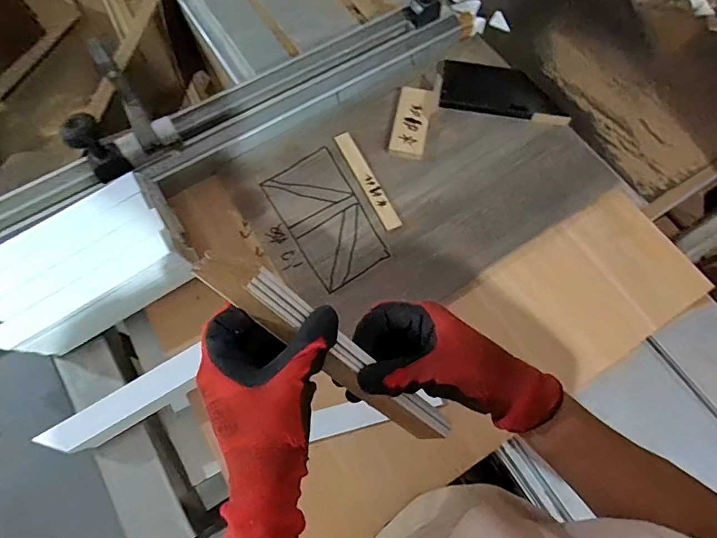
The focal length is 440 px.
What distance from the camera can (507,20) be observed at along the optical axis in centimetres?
79.9

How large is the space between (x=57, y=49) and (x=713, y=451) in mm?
2378

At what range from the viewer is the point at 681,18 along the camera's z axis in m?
0.819

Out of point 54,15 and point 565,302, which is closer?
point 565,302

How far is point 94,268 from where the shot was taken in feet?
1.813

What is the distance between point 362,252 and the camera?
62.1 centimetres

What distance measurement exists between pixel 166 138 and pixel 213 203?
0.109m

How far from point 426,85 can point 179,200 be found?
42.8 cm

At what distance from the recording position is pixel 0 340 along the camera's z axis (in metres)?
0.523

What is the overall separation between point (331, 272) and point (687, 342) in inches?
19.27

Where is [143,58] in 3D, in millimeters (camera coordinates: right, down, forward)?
(-680, -665, 1383)

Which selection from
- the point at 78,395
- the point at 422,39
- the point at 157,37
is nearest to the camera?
the point at 78,395

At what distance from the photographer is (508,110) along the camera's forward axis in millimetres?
708

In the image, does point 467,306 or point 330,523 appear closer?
point 330,523

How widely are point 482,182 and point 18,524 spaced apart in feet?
2.493

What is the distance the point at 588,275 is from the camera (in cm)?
62.1

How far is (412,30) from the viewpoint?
71.0 centimetres

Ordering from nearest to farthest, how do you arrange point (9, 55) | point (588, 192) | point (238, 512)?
point (238, 512)
point (588, 192)
point (9, 55)

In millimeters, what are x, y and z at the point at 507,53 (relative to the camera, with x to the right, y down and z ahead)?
(268, -389, 787)

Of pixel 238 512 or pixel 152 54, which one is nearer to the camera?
pixel 238 512

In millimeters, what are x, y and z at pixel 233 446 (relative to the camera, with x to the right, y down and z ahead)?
(-84, 119, 293)

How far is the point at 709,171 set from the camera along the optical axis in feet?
2.212

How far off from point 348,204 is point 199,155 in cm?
23.3
